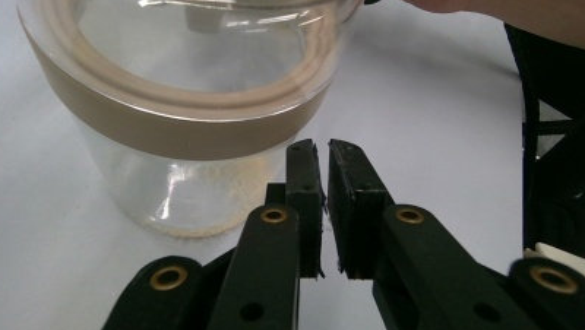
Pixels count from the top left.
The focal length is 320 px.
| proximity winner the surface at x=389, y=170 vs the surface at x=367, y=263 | The surface at x=367, y=263 |
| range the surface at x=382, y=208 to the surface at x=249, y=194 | 0.09 meters |
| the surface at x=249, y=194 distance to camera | 0.15 meters |
